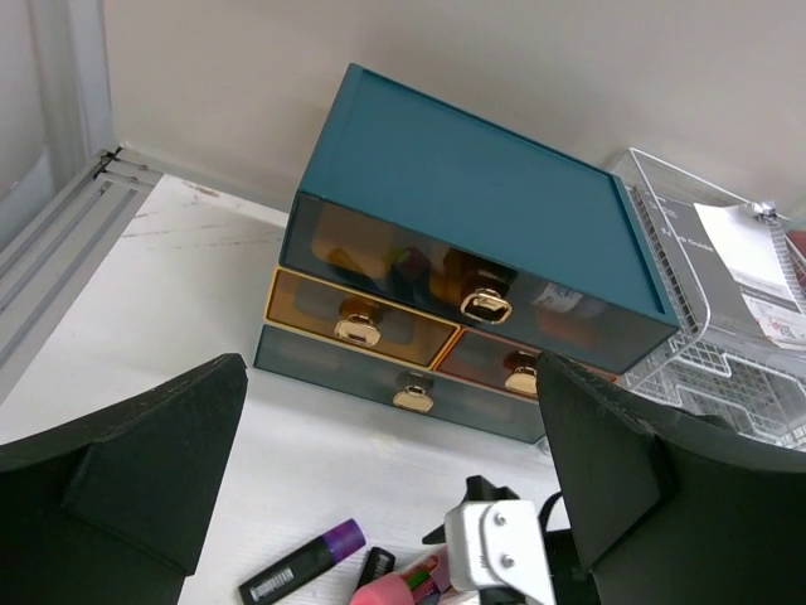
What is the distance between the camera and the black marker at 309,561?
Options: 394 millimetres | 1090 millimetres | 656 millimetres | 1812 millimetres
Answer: 394 millimetres
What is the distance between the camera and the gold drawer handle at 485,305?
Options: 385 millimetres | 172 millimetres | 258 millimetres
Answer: 385 millimetres
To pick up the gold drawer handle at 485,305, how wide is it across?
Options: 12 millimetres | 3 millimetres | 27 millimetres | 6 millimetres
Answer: 27 millimetres
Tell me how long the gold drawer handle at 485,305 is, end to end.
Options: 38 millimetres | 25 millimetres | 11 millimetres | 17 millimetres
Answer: 38 millimetres
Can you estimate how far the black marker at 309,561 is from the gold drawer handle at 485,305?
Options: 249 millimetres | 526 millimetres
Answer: 249 millimetres
